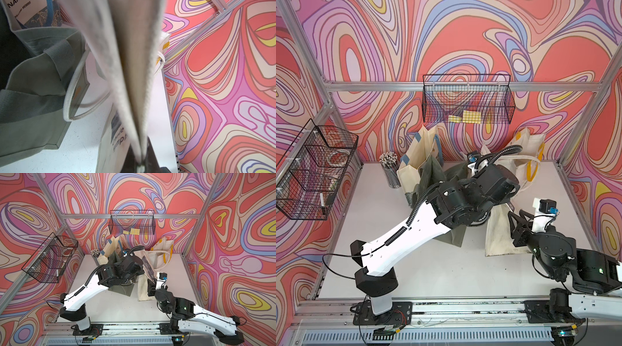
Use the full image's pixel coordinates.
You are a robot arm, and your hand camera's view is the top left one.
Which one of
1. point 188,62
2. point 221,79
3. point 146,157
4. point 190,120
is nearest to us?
point 146,157

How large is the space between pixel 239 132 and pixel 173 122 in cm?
35.4

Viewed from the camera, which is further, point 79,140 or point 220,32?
point 220,32

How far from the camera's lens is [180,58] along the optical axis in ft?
2.44

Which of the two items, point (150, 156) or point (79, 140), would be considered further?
point (79, 140)

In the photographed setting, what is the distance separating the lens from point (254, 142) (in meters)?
0.38

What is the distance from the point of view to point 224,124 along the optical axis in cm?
46.8

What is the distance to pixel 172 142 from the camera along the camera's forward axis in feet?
2.02

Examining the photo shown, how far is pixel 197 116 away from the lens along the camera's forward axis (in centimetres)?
57.8

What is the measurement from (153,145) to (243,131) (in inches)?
15.54

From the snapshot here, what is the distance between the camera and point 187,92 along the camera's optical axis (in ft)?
2.16

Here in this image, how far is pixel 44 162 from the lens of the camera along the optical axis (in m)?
0.33

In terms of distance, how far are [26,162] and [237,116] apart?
0.78 meters

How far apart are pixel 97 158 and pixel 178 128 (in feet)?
1.70

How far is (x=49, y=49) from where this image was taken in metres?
0.16

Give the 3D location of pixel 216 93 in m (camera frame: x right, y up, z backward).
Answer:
(0.405, -0.034, -0.516)

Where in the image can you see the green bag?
[33, 90]

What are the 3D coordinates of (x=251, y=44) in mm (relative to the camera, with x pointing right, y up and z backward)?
(492, 170, -427)
